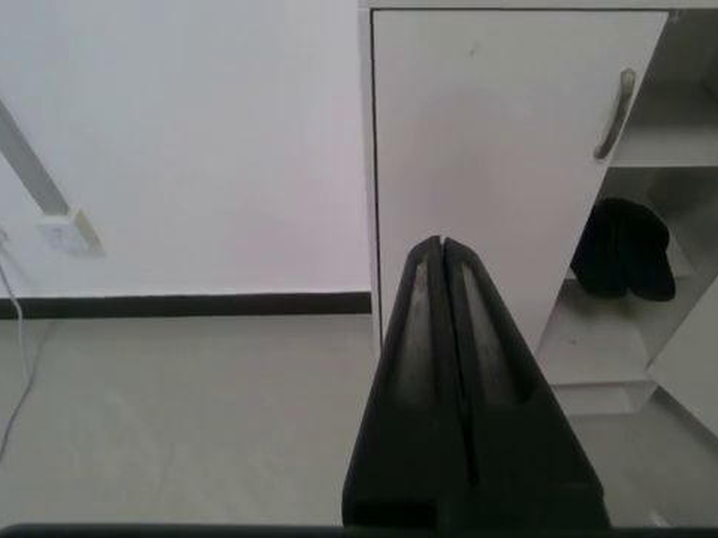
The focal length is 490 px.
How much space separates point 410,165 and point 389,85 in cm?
9.8

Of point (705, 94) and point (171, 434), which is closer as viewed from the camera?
point (705, 94)

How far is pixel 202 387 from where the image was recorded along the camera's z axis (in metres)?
1.139

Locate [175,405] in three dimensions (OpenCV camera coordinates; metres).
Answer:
(-0.401, 0.301, 1.114)

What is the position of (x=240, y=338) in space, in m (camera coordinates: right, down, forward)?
(-0.284, 0.168, 1.212)

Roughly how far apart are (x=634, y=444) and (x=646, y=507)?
0.128 m

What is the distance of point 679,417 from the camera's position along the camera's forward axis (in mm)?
1038

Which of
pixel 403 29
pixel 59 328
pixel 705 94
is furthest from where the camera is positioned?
pixel 59 328

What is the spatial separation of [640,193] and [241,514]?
100.9cm

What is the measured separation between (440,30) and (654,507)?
99.6cm

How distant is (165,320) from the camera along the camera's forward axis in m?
1.254

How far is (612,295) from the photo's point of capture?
766mm

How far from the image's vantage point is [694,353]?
809 millimetres

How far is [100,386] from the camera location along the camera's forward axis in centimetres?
115.4

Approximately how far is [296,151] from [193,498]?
70.4cm

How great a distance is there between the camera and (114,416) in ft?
3.635

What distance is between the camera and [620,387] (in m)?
1.050

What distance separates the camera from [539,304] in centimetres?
74.4

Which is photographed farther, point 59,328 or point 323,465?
point 59,328

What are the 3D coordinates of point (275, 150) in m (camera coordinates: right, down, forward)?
(-0.148, -0.215, 0.904)

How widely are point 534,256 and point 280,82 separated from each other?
48.9 cm

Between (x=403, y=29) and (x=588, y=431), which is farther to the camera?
(x=588, y=431)

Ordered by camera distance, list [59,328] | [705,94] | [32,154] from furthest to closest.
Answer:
1. [59,328]
2. [32,154]
3. [705,94]
